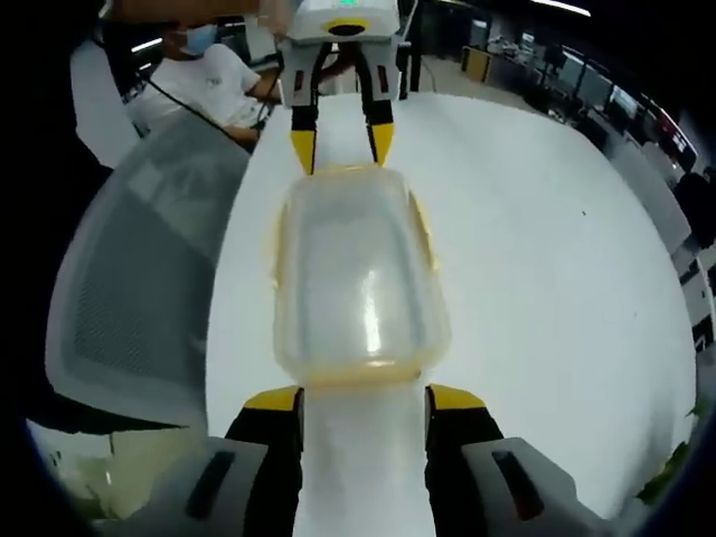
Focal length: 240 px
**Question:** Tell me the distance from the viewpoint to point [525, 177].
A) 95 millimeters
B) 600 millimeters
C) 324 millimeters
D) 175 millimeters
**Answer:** C) 324 millimeters

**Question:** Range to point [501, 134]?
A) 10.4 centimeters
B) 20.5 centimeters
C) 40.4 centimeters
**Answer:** C) 40.4 centimeters

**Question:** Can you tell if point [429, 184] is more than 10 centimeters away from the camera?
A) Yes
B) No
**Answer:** A) Yes

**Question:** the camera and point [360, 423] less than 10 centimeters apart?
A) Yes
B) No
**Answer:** B) No

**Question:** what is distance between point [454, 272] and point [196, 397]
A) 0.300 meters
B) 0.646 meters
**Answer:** A) 0.300 meters

